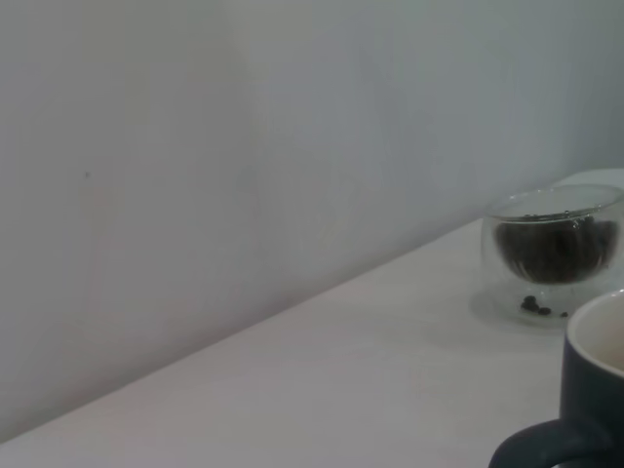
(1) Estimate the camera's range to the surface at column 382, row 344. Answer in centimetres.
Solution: 41.2 centimetres
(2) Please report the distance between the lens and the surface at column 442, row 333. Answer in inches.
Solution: 16.1 inches
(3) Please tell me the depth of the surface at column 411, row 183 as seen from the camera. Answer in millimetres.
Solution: 626 millimetres
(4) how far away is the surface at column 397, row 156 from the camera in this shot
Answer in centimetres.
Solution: 60.9 centimetres
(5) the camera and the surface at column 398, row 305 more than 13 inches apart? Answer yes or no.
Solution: Yes
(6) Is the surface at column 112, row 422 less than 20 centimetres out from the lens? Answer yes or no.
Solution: No
